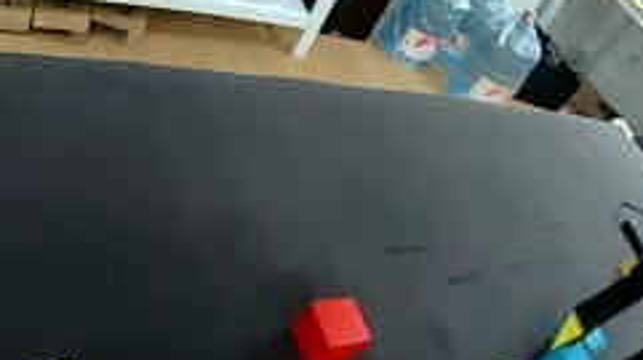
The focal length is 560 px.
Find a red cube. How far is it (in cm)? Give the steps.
Pixel: (329, 332)
Edges: (297, 346), (362, 316)
Apparent size = sqrt((362 - 297)**2 + (346 - 316)**2) = 72 px
True size ~ 4.1 cm
Depth = focal length * true size / apparent size = 560 * 4.1 / 72 = 31.9 cm
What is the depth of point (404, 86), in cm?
198.2
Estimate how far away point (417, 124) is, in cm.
53.6
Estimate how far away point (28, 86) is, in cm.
35.8
